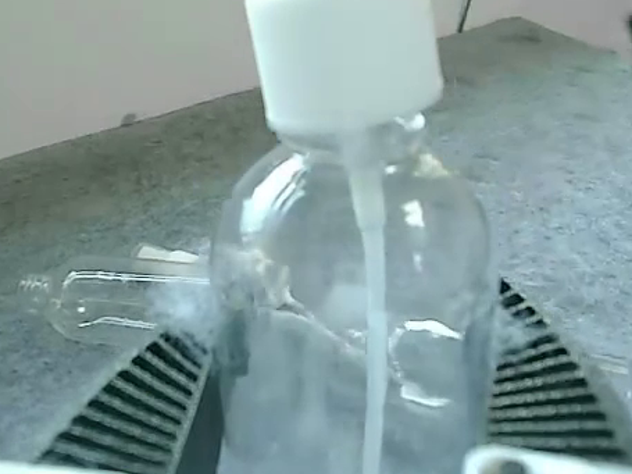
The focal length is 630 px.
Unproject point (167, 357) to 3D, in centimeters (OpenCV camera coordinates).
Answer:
(-2.5, 2.1, 10.7)

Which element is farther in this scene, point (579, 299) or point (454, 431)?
point (579, 299)

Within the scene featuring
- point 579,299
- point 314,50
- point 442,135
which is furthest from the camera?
point 442,135

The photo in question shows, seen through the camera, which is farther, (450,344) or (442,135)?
(442,135)

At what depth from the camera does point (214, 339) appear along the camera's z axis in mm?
107

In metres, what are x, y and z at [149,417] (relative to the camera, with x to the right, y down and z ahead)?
(-0.025, 0.027, 0.096)

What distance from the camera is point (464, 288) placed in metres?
0.101

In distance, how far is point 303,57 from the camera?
70 millimetres

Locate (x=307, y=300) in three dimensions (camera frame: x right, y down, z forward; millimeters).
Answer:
(-1, 9, 93)

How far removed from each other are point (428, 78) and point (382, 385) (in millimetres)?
45

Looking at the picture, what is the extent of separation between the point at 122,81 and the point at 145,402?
0.420 m

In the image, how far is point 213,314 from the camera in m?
0.107

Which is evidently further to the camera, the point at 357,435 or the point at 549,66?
the point at 549,66

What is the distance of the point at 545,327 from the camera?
0.103 meters

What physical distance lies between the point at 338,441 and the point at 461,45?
0.615 metres

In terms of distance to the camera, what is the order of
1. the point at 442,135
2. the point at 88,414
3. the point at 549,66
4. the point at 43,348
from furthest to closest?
the point at 549,66 > the point at 442,135 > the point at 43,348 > the point at 88,414

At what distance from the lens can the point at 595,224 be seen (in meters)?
0.385

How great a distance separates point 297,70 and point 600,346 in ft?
0.909

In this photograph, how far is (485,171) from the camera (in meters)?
0.437

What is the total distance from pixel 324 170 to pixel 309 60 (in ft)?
0.060

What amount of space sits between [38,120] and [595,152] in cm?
40.4

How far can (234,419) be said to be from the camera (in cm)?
11.0

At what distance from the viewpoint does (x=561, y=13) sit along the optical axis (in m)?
0.791
